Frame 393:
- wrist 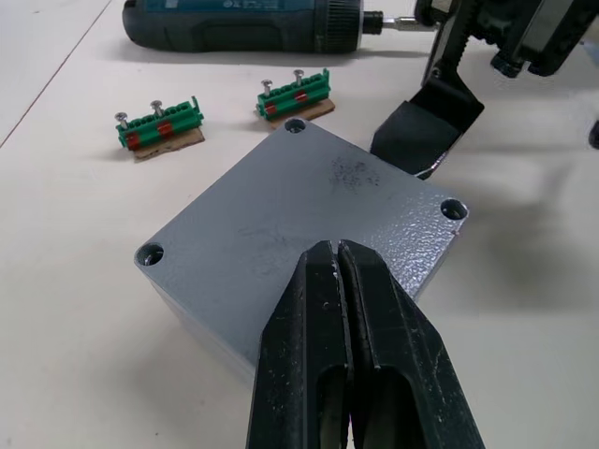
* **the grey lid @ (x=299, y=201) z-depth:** 11.9 cm.
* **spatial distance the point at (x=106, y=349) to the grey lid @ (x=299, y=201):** 10.4 cm.
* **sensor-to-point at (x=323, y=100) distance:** 23.9 cm.
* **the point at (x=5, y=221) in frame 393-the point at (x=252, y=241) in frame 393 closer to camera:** The point at (x=252, y=241) in frame 393.
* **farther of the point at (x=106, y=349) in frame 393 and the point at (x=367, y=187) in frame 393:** The point at (x=106, y=349) in frame 393.
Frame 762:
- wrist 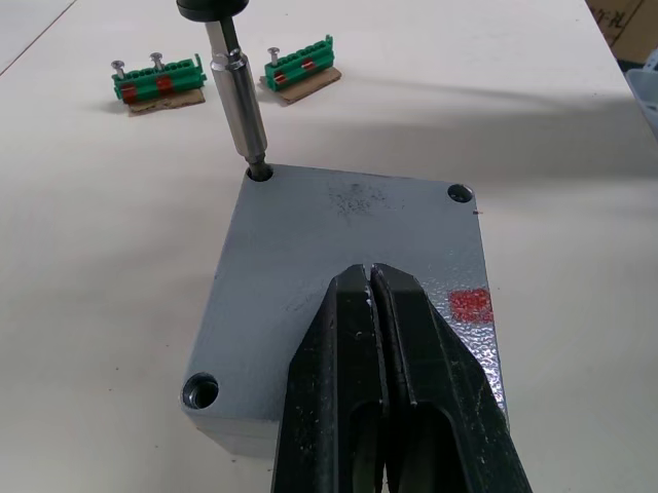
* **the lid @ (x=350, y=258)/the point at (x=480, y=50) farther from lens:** The point at (x=480, y=50).
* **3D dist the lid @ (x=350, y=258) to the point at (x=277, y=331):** 2.8 cm.
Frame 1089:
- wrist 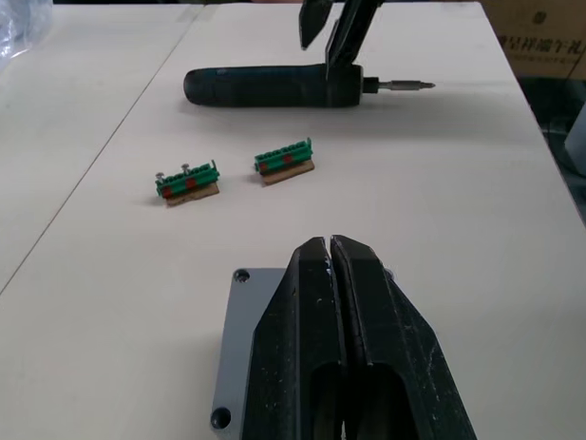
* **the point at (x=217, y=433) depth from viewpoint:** 14.0 cm.
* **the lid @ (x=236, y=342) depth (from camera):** 16.6 cm.
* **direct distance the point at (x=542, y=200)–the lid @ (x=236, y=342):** 24.9 cm.
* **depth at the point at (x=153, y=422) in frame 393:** 13.4 cm.
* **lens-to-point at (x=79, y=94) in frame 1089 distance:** 41.8 cm.
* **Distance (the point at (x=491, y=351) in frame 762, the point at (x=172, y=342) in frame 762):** 11.3 cm.
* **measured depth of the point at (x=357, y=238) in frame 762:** 11.2 cm.
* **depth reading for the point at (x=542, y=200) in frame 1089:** 27.7 cm.
